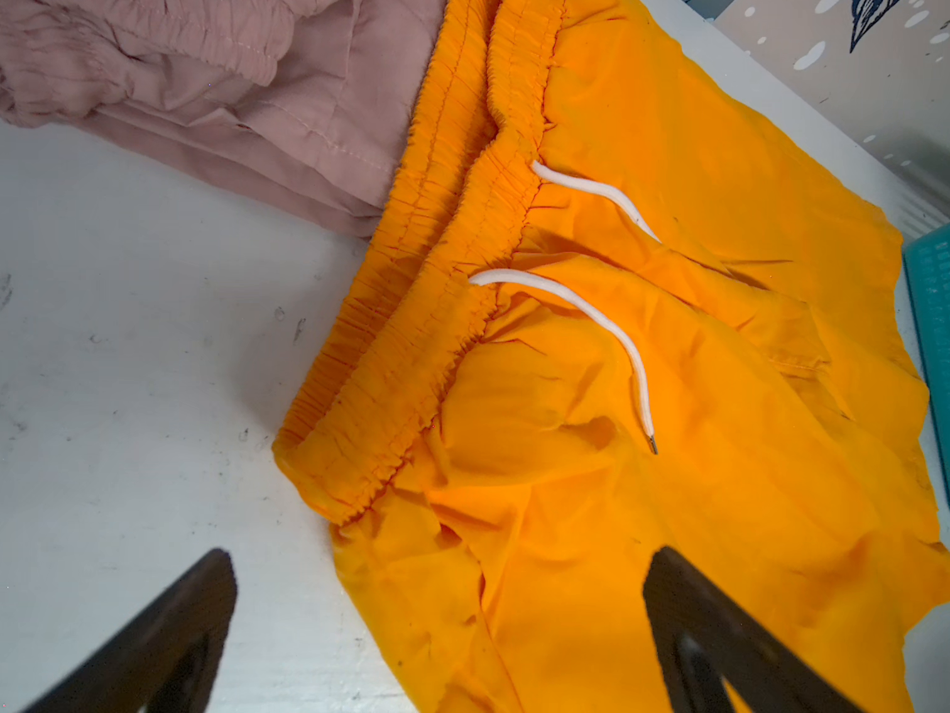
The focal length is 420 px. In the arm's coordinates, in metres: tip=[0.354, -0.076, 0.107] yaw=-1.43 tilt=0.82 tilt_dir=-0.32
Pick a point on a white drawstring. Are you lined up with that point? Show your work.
White drawstring: at (587, 307)
Going straight down, the gripper lands at: (346, 519)
Error right in the image ≈ 0.108 m
Error up in the image ≈ 0.086 m
Image right, in the arm's axes = (cos(yaw), sin(yaw)) = (cos(-1.43), sin(-1.43)) = (0.140, -0.990)
Image up, in the arm's axes = (-sin(yaw), cos(yaw)) = (0.990, 0.140)
Move = error right × image right + error up × image up = 0.108 × (0.140, -0.990) + 0.086 × (0.990, 0.140) = (0.100, -0.095) m
New position = tip + move = (0.354, -0.076) + (0.100, -0.095) = (0.454, -0.171) m
Length of the move = √(0.100² + (-0.095)²) = 0.138 m
Lined up (within 0.02 m)? 0.138 ≥ 0.02, so no
